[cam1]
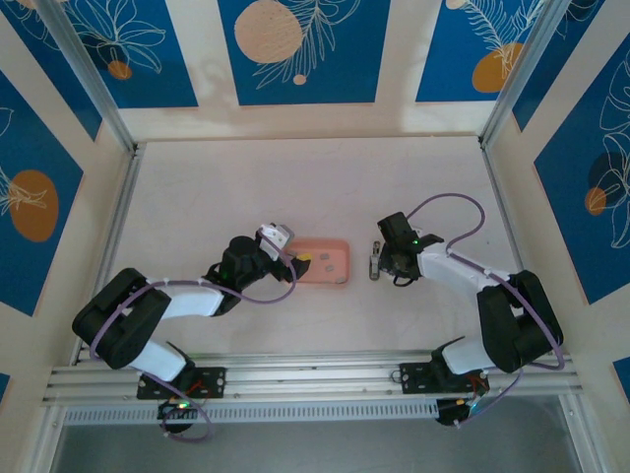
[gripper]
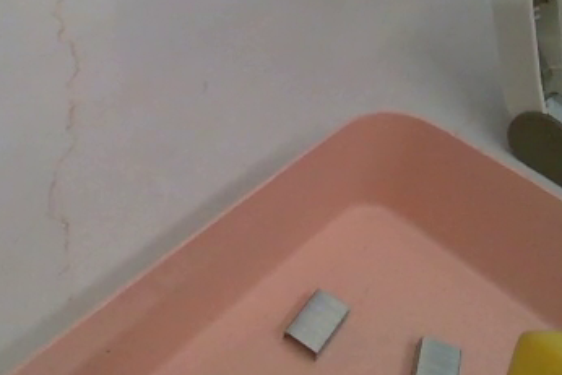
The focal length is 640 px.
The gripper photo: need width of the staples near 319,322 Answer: About 12 mm, judging by the image.
